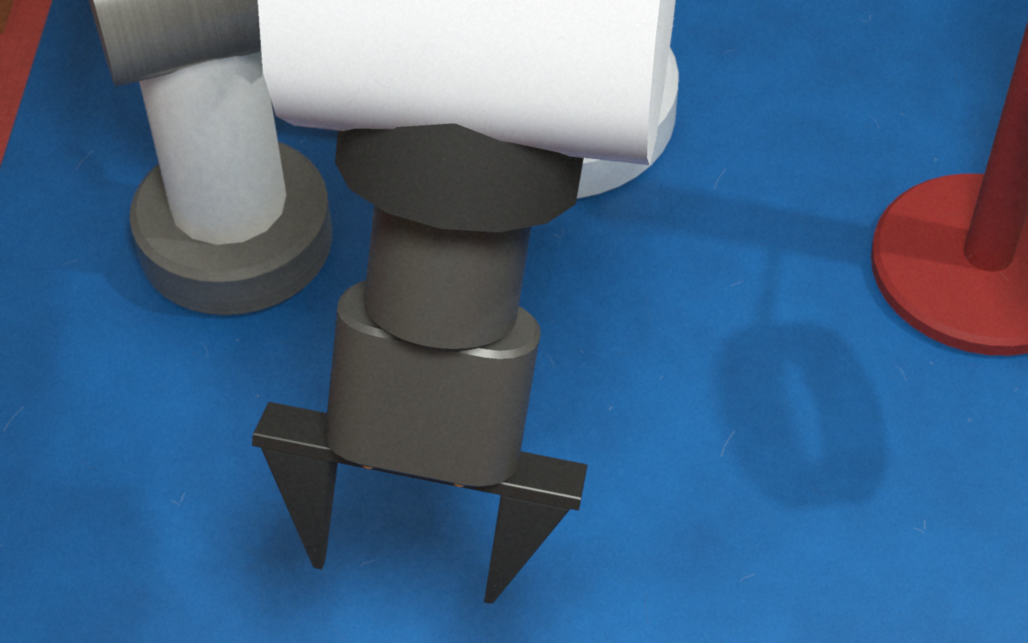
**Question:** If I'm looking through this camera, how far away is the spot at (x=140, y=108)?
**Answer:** 104.4 cm.

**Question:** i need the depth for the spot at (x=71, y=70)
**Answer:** 106.4 cm.

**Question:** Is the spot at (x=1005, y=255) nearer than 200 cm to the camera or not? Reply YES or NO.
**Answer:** YES.

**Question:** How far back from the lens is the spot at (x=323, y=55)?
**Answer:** 53.5 cm.

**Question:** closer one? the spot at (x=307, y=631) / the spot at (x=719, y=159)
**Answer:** The spot at (x=307, y=631).

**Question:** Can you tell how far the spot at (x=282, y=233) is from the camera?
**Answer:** 93.5 cm.

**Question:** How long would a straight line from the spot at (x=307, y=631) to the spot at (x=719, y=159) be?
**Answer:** 36.5 cm.

